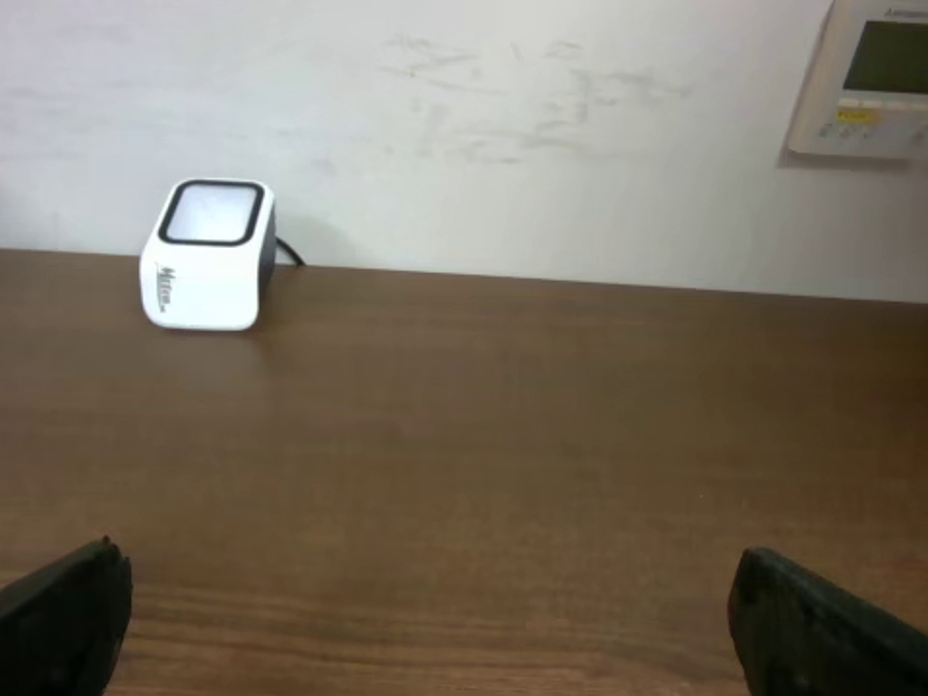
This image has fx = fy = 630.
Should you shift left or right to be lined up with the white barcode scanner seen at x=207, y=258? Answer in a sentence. With respect to the fingers, the white barcode scanner seen at x=207, y=258 is located on the left.
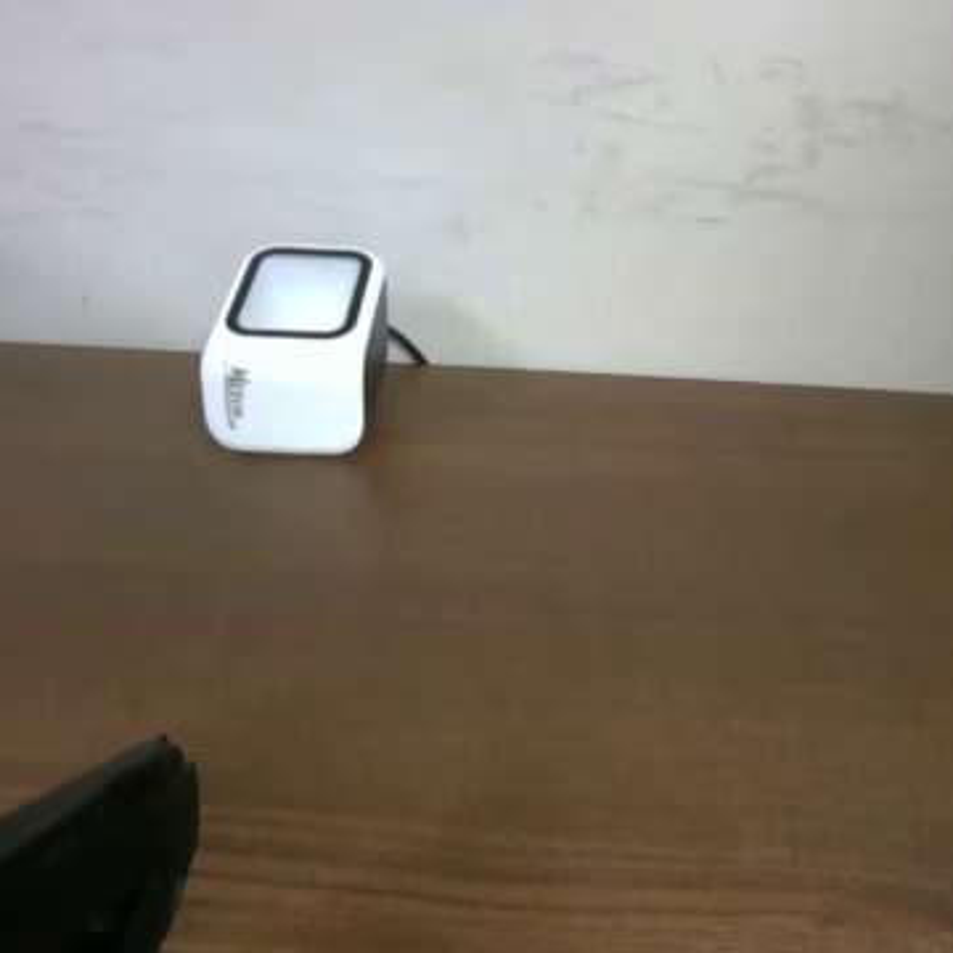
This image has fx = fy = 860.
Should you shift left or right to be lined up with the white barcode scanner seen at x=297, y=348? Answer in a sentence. With respect to the fingers, the white barcode scanner seen at x=297, y=348 is located on the left.
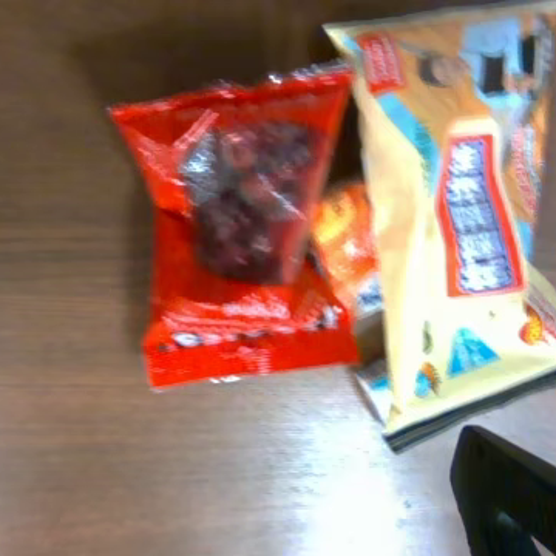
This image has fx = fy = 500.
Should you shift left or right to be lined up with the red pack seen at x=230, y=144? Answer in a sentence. With respect to the fingers, the red pack seen at x=230, y=144 is located on the right.
